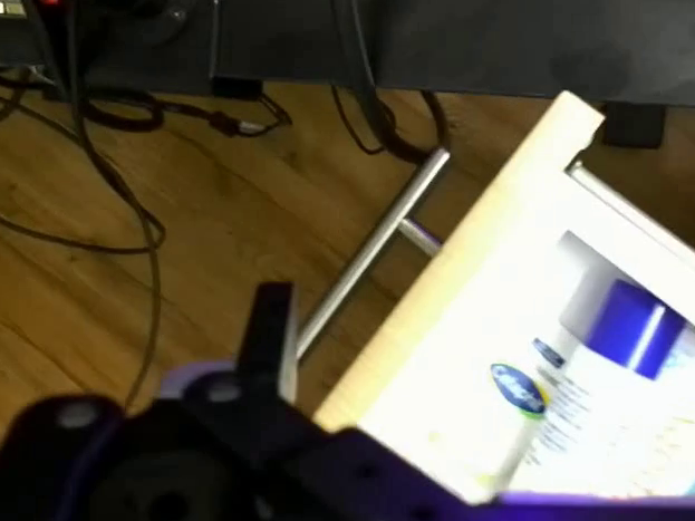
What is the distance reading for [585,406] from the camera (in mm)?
382

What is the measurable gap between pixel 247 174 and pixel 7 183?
40.8cm

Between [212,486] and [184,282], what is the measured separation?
1.216 m

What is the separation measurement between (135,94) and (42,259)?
1.004 m

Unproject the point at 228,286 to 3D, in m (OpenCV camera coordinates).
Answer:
(-0.186, 0.039, 1.291)

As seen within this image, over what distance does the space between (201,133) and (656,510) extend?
48.00 inches

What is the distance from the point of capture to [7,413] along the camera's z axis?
1420 mm

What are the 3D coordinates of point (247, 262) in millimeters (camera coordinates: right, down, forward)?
(-155, 3, 1277)

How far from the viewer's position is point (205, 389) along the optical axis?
0.380 ft

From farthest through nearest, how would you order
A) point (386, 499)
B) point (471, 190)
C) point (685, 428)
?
1. point (471, 190)
2. point (685, 428)
3. point (386, 499)

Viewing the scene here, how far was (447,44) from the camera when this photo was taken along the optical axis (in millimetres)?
376

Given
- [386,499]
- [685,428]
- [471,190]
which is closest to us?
[386,499]

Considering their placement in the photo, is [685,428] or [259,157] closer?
[685,428]

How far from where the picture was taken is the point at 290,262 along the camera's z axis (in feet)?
4.137

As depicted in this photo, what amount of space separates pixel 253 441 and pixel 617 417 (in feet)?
1.013

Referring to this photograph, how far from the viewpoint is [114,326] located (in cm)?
134.2

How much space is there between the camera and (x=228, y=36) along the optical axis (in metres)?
0.397

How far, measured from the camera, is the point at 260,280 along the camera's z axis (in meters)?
1.277

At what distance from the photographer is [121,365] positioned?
1350 mm

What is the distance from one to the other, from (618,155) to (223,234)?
0.600m

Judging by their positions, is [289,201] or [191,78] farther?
[289,201]

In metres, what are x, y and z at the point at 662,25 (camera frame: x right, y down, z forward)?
(0.139, -0.104, 0.353)

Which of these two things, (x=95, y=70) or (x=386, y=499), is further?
(x=95, y=70)
